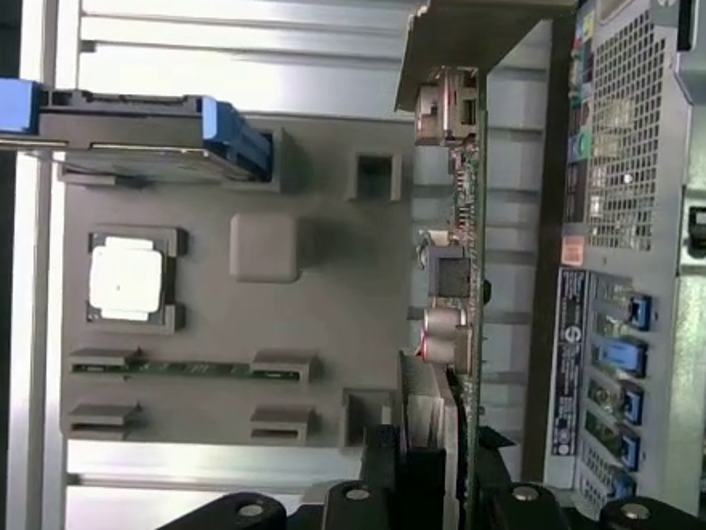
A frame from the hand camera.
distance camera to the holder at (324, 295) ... 407mm.
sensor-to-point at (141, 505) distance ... 423mm.
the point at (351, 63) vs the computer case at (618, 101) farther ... The point at (351, 63).
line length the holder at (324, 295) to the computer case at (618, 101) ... 209mm.
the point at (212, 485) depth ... 420mm.
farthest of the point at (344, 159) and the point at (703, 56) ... The point at (344, 159).
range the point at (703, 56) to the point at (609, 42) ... 85mm.
